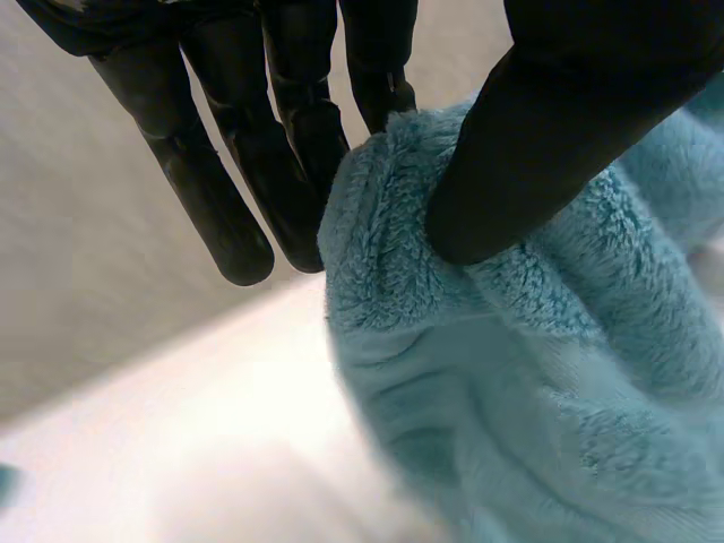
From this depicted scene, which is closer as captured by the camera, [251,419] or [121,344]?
[251,419]

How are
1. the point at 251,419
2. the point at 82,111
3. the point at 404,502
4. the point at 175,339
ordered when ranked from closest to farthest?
the point at 404,502
the point at 251,419
the point at 82,111
the point at 175,339

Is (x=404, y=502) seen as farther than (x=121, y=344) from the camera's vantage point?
No

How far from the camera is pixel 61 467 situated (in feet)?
1.437

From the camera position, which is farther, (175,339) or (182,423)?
(175,339)

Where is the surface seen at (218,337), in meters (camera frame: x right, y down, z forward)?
(-0.202, 0.087, 0.620)

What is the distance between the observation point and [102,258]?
566mm

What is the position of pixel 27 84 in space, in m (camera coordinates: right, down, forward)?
(-0.376, -0.214, 0.493)

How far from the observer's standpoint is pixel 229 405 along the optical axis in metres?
0.456

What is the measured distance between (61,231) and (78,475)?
0.288m

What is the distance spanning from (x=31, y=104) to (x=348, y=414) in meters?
0.493

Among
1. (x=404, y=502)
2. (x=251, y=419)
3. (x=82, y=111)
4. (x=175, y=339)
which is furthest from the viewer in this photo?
(x=175, y=339)

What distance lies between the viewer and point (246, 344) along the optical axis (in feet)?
1.897

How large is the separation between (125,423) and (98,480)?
0.083 meters

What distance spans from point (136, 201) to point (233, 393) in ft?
0.951

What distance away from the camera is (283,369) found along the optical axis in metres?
0.491

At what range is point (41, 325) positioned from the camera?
0.541m

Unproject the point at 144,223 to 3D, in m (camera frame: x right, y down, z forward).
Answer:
(-0.290, -0.069, 0.586)

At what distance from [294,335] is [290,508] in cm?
26.4

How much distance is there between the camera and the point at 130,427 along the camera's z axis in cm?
47.0

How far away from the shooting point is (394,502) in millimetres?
300

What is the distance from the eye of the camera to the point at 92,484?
0.400m

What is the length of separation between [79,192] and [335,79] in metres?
0.403
